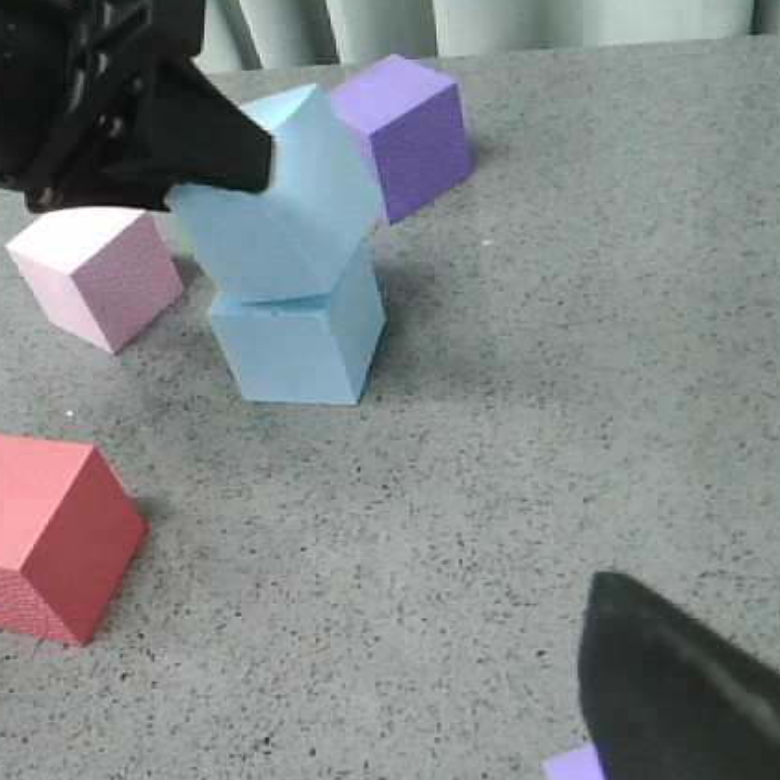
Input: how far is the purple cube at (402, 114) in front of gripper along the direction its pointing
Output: Around 41.1 centimeters
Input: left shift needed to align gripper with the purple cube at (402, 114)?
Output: No
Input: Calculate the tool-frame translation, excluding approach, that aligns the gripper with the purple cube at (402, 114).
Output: Right by 6.6 centimeters, up by 4.4 centimeters
